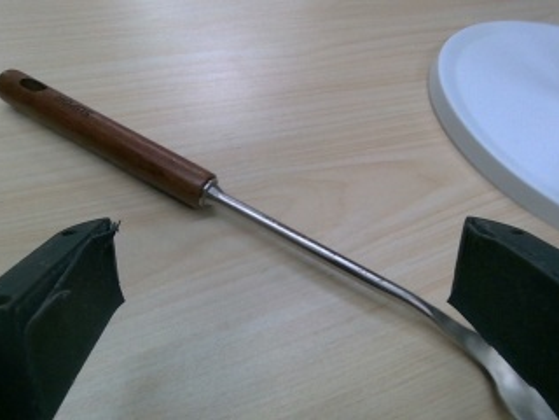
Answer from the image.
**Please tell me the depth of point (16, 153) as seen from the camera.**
6.8 in

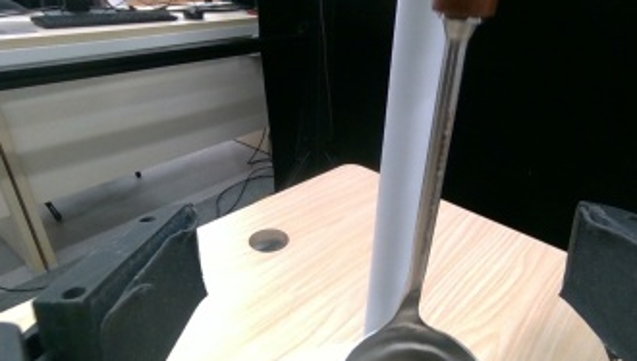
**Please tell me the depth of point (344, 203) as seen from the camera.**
24.0 in

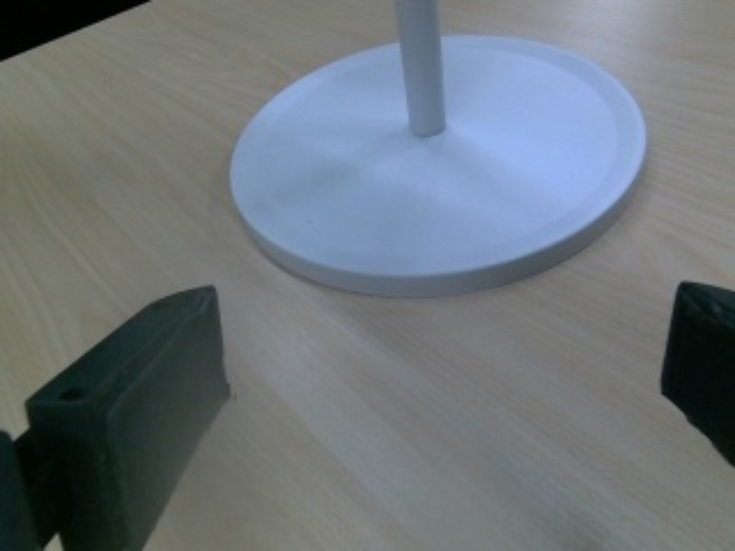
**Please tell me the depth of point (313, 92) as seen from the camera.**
11.8 in

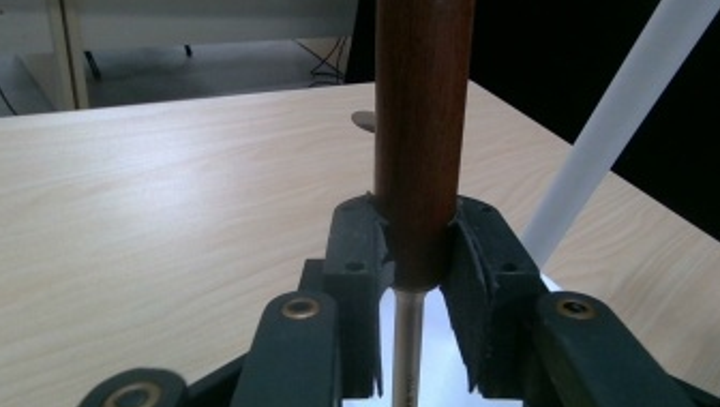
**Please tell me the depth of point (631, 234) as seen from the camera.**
18.4 in

